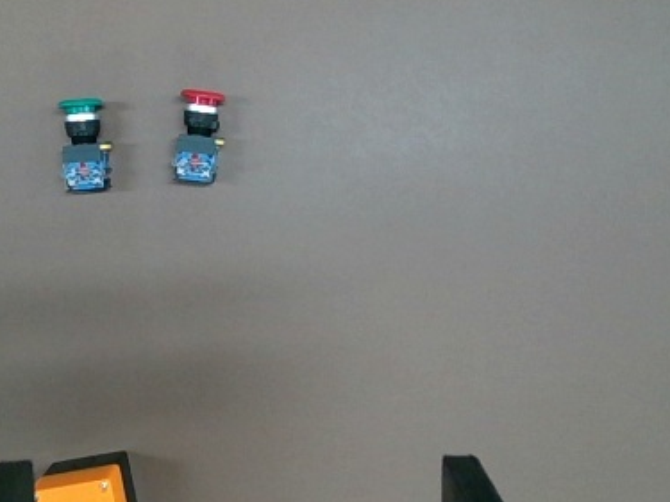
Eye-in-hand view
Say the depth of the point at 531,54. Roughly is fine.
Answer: About 24 inches
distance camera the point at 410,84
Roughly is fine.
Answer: About 24 inches
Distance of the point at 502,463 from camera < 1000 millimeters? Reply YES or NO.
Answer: YES
